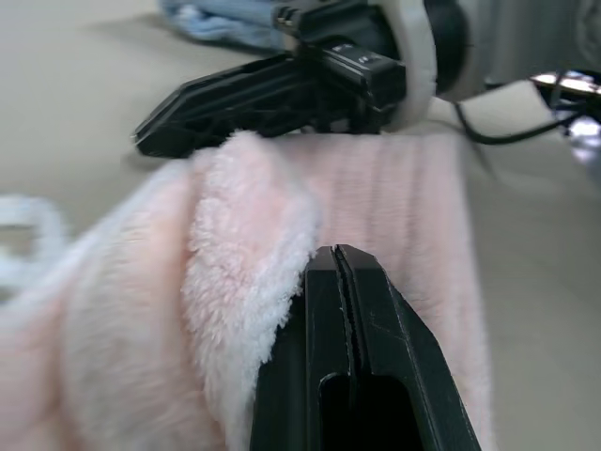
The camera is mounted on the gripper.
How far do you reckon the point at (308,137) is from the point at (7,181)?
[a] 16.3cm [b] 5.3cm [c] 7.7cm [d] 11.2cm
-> [d] 11.2cm
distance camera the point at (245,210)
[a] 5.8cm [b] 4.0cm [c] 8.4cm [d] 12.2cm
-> [c] 8.4cm
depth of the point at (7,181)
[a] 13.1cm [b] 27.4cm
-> [a] 13.1cm
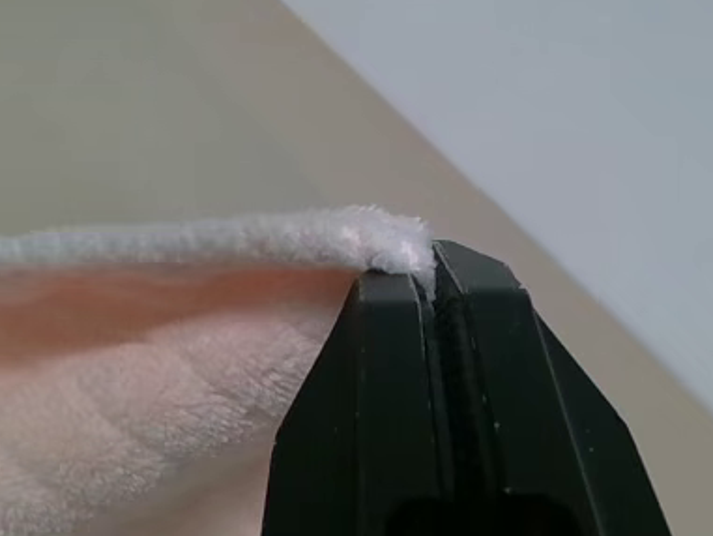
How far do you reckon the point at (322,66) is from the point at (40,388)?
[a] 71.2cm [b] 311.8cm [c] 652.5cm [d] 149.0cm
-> [a] 71.2cm
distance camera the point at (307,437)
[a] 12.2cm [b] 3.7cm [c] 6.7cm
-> [c] 6.7cm
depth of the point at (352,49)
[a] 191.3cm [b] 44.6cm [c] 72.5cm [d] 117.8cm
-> [c] 72.5cm
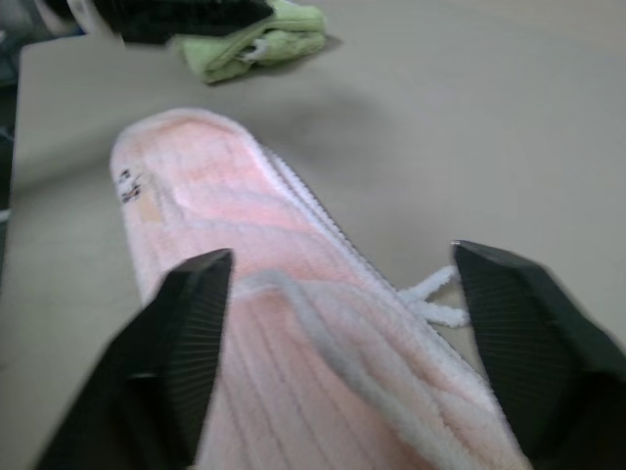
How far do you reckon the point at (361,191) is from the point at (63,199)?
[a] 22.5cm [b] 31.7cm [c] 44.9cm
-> [a] 22.5cm
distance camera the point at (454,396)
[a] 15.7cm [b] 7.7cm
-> [a] 15.7cm
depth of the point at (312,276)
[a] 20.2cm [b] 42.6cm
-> [a] 20.2cm
